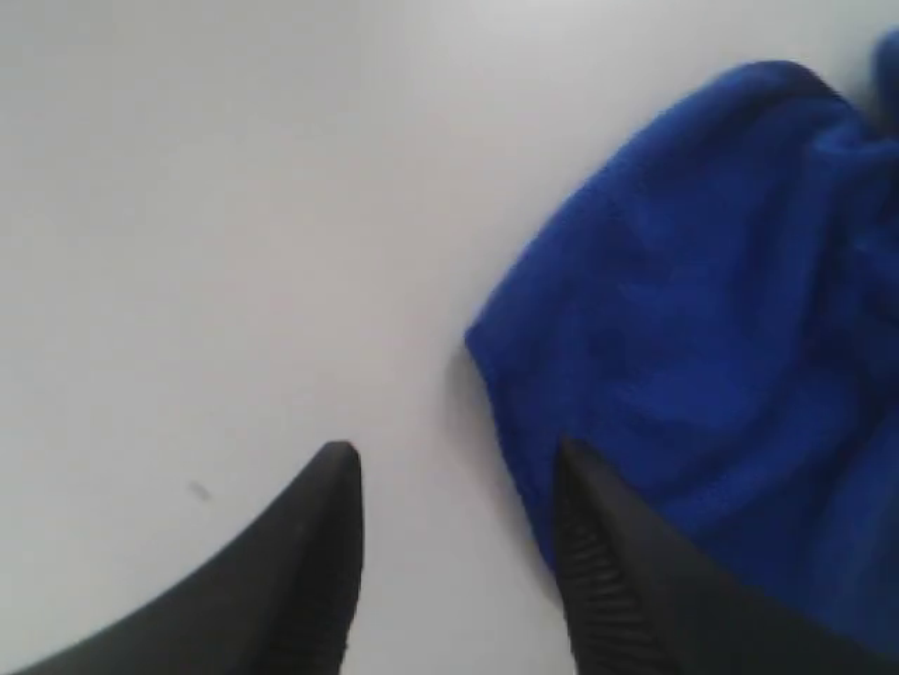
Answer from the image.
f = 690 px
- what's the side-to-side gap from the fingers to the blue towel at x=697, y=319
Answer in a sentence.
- Taken left-right from the claw, the blue towel at x=697, y=319 is located 7.2 cm right.
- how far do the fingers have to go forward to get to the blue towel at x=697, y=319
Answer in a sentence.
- Looking down the gripper's axis, the fingertips are behind the blue towel at x=697, y=319 by 8.9 cm.
